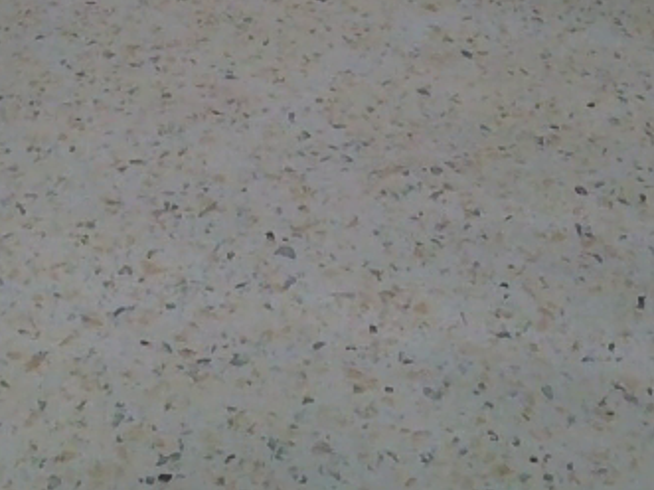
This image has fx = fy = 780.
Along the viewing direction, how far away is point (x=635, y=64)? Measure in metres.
Roughly 0.275 m.
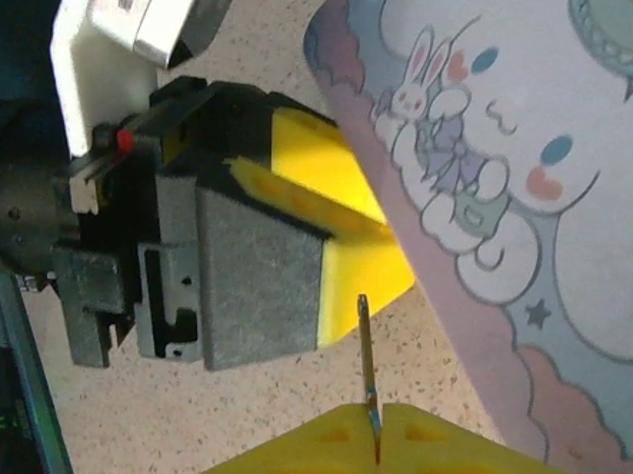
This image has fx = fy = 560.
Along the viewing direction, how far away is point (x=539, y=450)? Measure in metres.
Roughly 0.106 m.
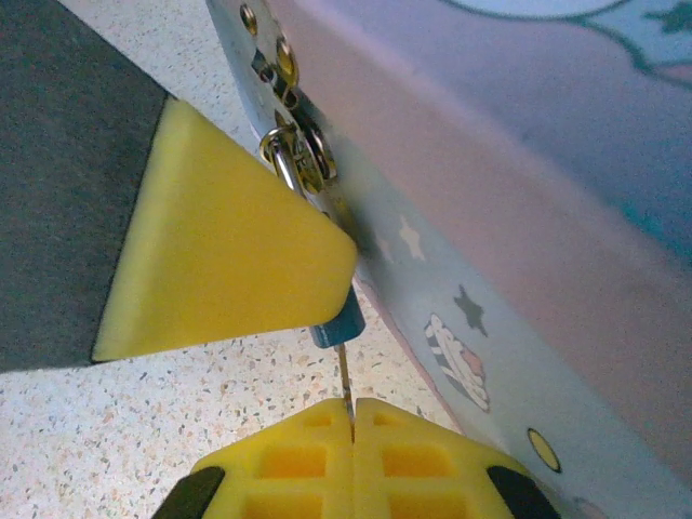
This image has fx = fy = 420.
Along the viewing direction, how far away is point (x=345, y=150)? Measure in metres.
Roughly 0.075 m.
